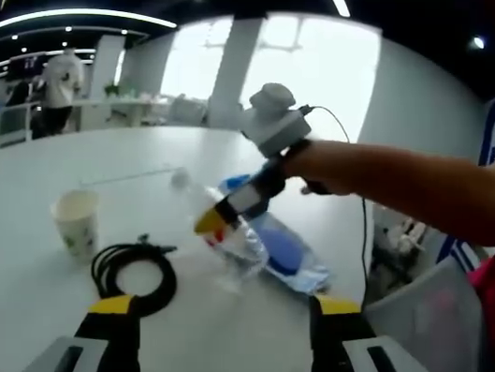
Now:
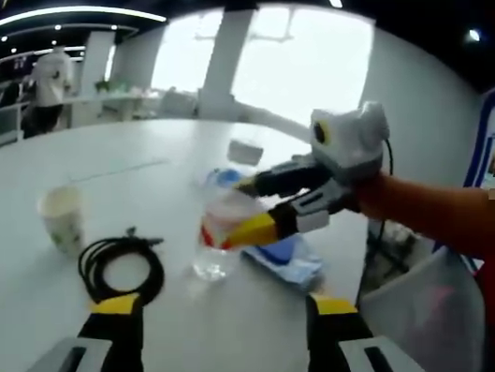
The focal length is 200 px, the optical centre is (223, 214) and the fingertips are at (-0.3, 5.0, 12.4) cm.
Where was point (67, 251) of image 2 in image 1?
[79, 255]
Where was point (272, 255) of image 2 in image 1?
[281, 265]
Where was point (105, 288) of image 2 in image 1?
[117, 293]
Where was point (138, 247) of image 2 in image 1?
[151, 254]
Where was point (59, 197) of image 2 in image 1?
[74, 200]
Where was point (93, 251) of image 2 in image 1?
[105, 256]
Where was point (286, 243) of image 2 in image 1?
[294, 253]
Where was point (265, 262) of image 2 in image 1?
[274, 272]
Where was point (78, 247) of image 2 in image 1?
[91, 252]
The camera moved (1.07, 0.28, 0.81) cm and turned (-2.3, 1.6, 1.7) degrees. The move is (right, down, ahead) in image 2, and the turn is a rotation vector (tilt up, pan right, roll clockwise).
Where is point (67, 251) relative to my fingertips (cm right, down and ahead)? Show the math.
In image 1: (79, 255)
Lens distortion: too large to triangulate
Depth by eye ≈ 19.9 cm
Right of the camera ≈ -20.3 cm
Down from the camera ≈ 4.8 cm
From the fingertips = (right, down, depth) − fingertips = (-20.3, 4.8, 19.9) − (-0.3, 5.0, 12.4) = (-20.0, -0.2, 7.5) cm
If I closed now, would that point be between the fingertips? no
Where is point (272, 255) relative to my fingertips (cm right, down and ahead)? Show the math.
In image 1: (281, 265)
Lens distortion: small
With the camera's turn undone = (281, 265) rotated by (2.3, -1.6, -1.7) degrees = (276, 255)
Parallax in x = 276 − 272 = 4 px, too small to triangulate
Depth by eye ≈ 29.7 cm
Right of the camera ≈ 7.7 cm
Down from the camera ≈ 6.2 cm
From the fingertips = (right, down, depth) − fingertips = (7.7, 6.2, 29.7) − (-0.3, 5.0, 12.4) = (8.0, 1.2, 17.3) cm
If I closed now, would that point be between the fingertips? no
